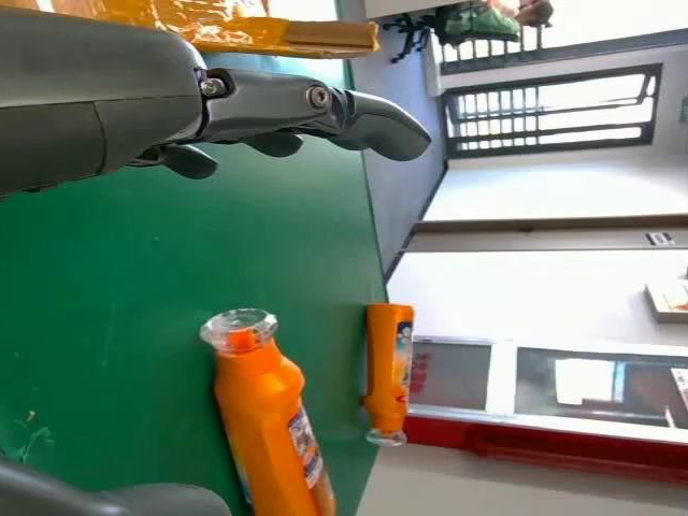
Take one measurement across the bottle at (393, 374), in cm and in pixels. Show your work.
Physical size: about 5.8 cm
Opposite edges: (368, 374), (408, 375)
Size in pixels = sqrt((408 - 368)^2 + (375 - 374)^2) = 40 px
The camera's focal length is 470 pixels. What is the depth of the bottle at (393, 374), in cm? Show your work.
Distance from the camera = focal length * physical size / size in pixels = 470 * 5.8 / 40 = 68.2 cm
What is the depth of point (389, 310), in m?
0.66
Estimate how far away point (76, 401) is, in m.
0.29
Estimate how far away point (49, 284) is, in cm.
28.1
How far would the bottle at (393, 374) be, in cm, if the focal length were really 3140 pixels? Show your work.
Distance from the camera = focal length * physical size / size in pixels = 3140 * 5.8 / 40 = 455.3 cm
